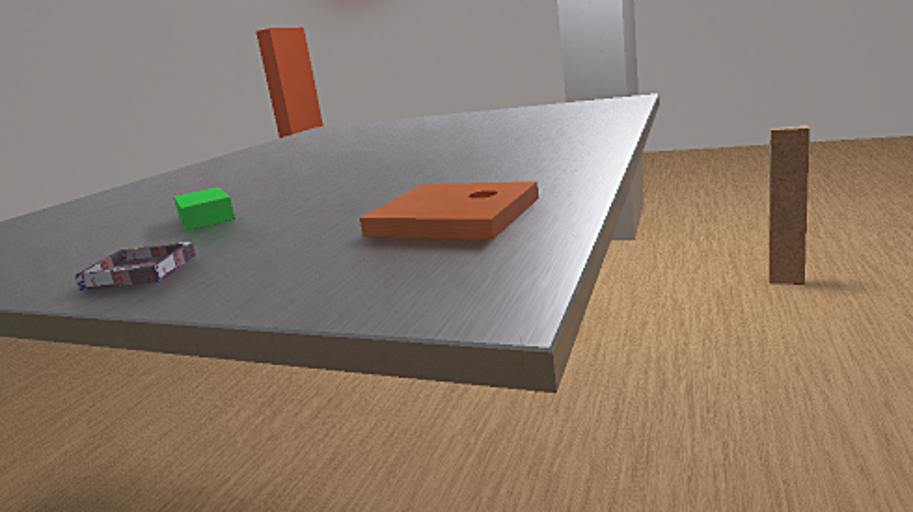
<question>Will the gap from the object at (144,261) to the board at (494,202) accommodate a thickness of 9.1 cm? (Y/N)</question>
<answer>Y</answer>
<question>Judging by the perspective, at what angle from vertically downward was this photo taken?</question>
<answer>70 degrees</answer>
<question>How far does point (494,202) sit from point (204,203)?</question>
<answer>38.2 cm</answer>
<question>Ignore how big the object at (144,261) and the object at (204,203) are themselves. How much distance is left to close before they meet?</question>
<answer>10.6 cm</answer>
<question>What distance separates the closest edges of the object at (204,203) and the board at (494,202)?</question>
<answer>23.6 cm</answer>
